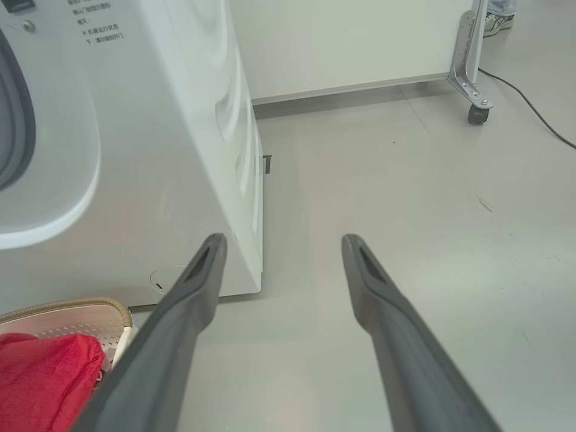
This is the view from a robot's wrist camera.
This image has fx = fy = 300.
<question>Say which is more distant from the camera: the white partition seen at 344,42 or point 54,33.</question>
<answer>The white partition seen at 344,42</answer>
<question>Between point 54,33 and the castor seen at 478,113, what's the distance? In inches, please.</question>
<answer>~33.2 inches</answer>
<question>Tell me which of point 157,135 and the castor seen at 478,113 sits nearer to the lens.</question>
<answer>Point 157,135</answer>
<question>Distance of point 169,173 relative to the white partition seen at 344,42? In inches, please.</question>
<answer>~26.1 inches</answer>
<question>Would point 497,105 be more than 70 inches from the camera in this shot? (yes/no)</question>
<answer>No</answer>
